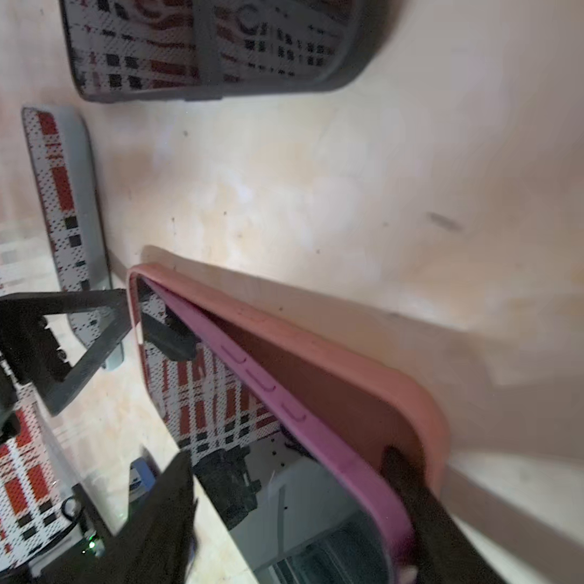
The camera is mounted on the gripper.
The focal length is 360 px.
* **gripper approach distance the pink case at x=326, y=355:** 1.6 centimeters
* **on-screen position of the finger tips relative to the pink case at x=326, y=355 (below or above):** below
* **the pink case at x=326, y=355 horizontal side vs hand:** right
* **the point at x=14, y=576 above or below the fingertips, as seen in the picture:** below
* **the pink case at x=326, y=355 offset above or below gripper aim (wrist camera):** up: 2.3 centimeters
